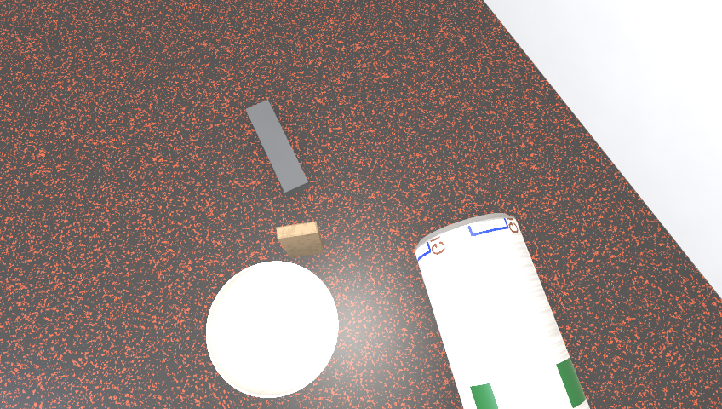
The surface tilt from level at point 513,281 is 15°.
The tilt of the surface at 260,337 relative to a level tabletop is 0°.
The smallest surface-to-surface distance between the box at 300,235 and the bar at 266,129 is 4 centimeters.
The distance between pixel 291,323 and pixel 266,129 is 14 centimeters.
